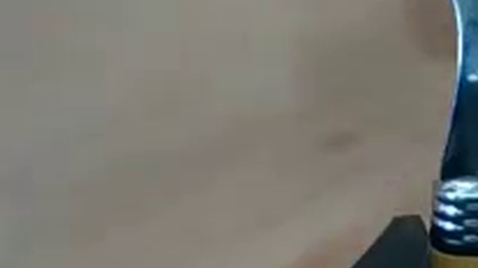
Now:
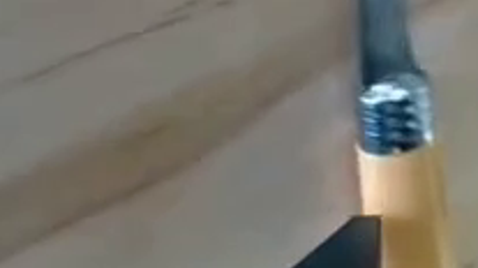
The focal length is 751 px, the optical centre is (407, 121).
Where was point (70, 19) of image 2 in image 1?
[273, 193]
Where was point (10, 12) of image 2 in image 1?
[236, 193]
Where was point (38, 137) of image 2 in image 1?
out of view
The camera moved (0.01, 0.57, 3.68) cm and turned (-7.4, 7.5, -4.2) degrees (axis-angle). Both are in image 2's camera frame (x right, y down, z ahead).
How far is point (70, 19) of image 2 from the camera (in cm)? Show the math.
Same point in image 1: (273, 193)
Lens distortion: small
With the camera's turn undone = (273, 193) rotated by (7.4, -7.5, 4.2) degrees = (168, 83)
Disparity in x = 168 − 70 = 98 px
Pixels from centre = 168 − 407 = -239 px
Depth = (focal length × move right − pixels from centre × move ahead) / disparity = (751 × 0.01 − (-239) × 3.68) / 98 = (7.51 − (-879.52)) / 98 = 887.03 / 98 = 9.1 cm
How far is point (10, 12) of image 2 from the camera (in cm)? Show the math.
Same point in image 1: (236, 193)
Lens distortion: small
With the camera's turn undone = (236, 193) rotated by (7.4, -7.5, 4.2) degrees = (128, 80)
Disparity in x = 128 − 10 = 118 px
Pixels from centre = 128 − 407 = -279 px
Depth = (focal length × move right − pixels from centre × move ahead) / disparity = (751 × 0.01 − (-279) × 3.68) / 118 = (7.51 − (-1026.72)) / 118 = 1034.23 / 118 = 8.8 cm
